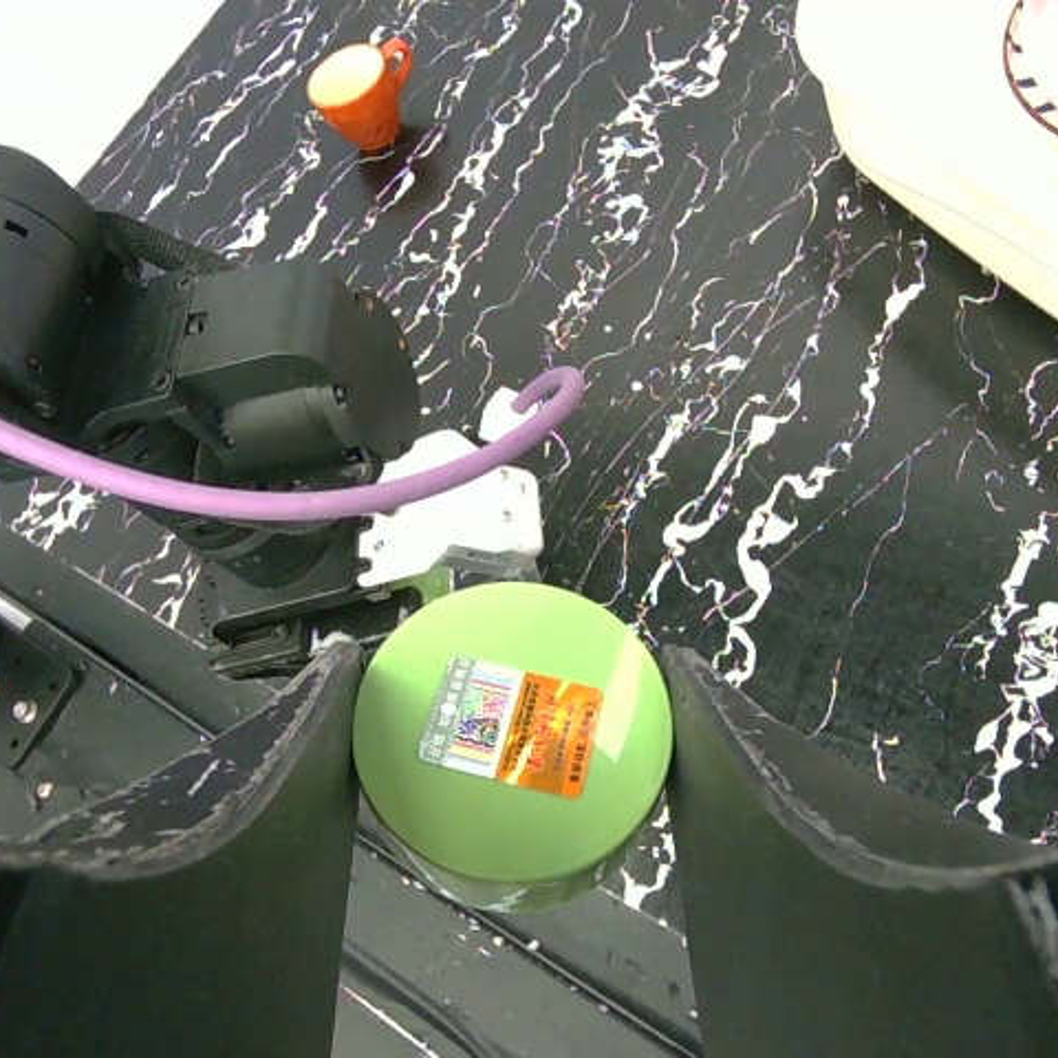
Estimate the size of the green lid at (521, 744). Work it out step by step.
Physical size ≈ 4.8 cm
Opposite edges: (402, 626), (624, 847)
Size in pixels = √((624 - 402)² + (847 - 626)²) = 313 px
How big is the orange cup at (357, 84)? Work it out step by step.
Physical size ≈ 6.5 cm
Opposite edges: (348, 137), (365, 46)
Size in pixels = √((365 - 348)² + (137 - 46)²) = 93 px
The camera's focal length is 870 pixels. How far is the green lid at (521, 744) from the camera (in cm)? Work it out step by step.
Depth = focal length · physical size / size in pixels = 870 · 4.8 / 313 = 13.3 cm
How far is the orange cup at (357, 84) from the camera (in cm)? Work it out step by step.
Depth = focal length · physical size / size in pixels = 870 · 6.5 / 93 = 60.8 cm
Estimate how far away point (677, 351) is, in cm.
51.4
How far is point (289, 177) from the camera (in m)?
0.691
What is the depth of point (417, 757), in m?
0.125
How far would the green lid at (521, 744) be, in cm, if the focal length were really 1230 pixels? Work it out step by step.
Depth = focal length · physical size / size in pixels = 1230 · 4.8 / 313 = 18.9 cm
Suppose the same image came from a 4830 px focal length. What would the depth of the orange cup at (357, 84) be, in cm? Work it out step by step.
Depth = focal length · physical size / size in pixels = 4830 · 6.5 / 93 = 337.6 cm
